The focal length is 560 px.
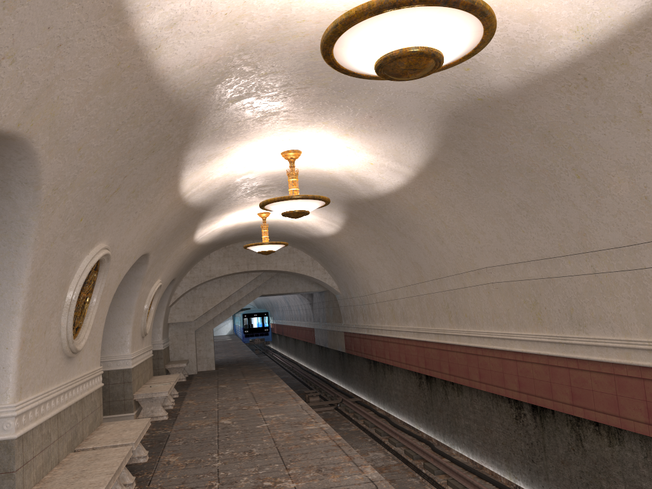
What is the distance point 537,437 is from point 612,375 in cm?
206

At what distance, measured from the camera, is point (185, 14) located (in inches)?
141

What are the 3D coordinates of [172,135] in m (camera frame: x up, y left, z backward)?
(1.05, 1.48, -5.44)

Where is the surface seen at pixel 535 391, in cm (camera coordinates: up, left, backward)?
(-192, -275, -740)

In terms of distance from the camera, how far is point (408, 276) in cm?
1136

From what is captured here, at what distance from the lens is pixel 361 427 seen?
1336 cm

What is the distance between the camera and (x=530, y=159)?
5.86 metres

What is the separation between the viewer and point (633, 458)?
5.85 meters

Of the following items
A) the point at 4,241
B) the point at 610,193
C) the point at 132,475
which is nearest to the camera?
the point at 4,241

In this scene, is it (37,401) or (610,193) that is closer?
(37,401)

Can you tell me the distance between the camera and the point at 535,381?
24.3 feet

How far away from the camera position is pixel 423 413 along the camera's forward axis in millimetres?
11850

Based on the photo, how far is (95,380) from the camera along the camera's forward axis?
714cm

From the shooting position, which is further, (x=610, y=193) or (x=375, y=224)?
(x=375, y=224)

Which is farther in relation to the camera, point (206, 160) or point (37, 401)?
point (206, 160)

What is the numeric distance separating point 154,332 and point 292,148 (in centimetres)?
997

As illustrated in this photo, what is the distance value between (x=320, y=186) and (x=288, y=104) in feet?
12.9

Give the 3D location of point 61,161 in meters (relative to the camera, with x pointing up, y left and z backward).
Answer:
(0.57, 1.81, -3.86)

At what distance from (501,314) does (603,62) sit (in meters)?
4.58

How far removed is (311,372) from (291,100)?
19821 millimetres

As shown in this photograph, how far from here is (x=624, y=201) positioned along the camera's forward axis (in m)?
5.15

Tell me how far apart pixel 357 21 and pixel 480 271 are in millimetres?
6060

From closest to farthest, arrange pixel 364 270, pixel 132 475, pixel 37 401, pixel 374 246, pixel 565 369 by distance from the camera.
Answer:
1. pixel 37 401
2. pixel 132 475
3. pixel 565 369
4. pixel 374 246
5. pixel 364 270
